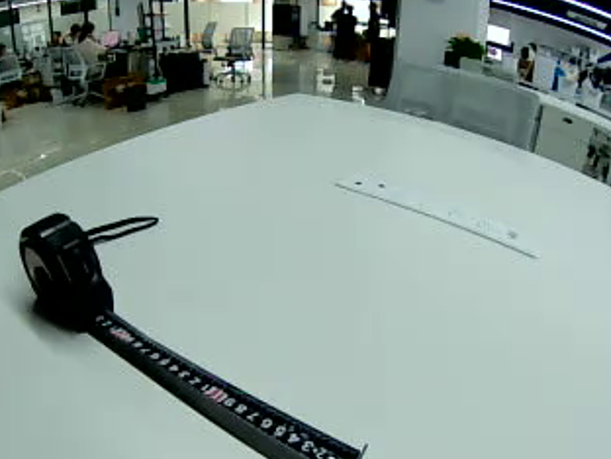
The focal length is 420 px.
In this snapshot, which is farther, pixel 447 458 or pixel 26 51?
pixel 26 51

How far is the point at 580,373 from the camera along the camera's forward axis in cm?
30.1

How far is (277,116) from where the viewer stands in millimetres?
947

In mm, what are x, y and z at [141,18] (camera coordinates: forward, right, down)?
(4887, -2081, -3007)

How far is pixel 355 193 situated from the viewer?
1.896 ft

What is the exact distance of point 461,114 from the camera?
107.4 centimetres

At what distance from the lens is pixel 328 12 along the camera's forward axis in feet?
19.466

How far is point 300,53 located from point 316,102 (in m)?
5.354

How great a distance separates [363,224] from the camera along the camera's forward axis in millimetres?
496

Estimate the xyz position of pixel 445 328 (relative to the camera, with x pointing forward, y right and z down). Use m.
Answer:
(0.341, 0.124, 0.082)

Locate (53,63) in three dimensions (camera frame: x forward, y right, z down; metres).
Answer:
(4.547, -3.234, -2.405)

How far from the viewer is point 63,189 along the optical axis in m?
0.549

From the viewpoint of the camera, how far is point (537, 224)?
22.12 inches

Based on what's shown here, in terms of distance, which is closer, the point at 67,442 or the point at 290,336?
the point at 67,442

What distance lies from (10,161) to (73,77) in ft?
6.672

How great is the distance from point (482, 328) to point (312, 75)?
17.816ft

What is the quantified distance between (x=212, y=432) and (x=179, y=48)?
5.893 m

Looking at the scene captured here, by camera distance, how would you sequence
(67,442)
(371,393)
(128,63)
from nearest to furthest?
(67,442), (371,393), (128,63)

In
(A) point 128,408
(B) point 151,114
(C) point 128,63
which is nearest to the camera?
(A) point 128,408

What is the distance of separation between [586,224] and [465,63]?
294.7cm

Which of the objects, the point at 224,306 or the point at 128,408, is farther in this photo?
the point at 224,306

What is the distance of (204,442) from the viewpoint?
8.87 inches

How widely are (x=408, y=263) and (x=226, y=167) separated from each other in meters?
0.337
